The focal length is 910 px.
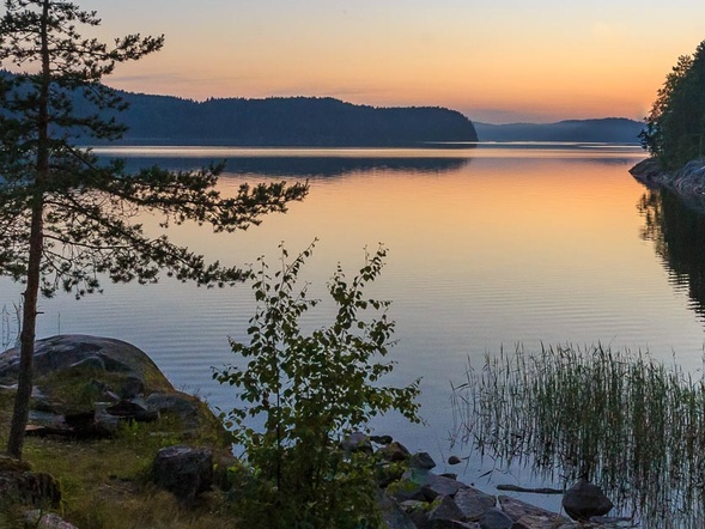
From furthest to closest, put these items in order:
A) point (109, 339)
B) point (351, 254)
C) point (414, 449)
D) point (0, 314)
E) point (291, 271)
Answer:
point (351, 254) > point (0, 314) > point (109, 339) > point (414, 449) > point (291, 271)

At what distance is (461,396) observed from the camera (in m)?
22.7

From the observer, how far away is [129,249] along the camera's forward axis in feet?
52.6

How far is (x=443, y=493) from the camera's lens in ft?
51.6

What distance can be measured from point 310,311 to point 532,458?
13922mm

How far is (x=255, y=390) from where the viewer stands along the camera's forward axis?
8937mm

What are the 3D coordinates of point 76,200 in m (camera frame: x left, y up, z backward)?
(4.73, 1.09, -15.58)

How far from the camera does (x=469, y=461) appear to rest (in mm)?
18779

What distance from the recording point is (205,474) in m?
15.1

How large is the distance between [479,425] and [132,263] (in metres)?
9.10

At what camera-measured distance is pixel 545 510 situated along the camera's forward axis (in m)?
15.4

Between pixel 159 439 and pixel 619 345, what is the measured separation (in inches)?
636

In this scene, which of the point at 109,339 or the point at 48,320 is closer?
the point at 109,339

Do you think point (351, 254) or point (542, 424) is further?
point (351, 254)

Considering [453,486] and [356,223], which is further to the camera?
[356,223]

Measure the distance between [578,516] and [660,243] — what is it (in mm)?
43400

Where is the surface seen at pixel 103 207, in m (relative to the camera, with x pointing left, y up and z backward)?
(4.42, 1.01, -16.18)

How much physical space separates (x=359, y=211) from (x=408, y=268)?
28.9m

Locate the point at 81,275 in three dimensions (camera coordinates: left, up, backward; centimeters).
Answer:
(481, -21, -1622)

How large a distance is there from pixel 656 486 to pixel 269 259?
104 ft

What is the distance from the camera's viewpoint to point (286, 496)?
339 inches

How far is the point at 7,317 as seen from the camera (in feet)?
102

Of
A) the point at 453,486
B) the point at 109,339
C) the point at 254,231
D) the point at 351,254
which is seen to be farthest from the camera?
the point at 254,231
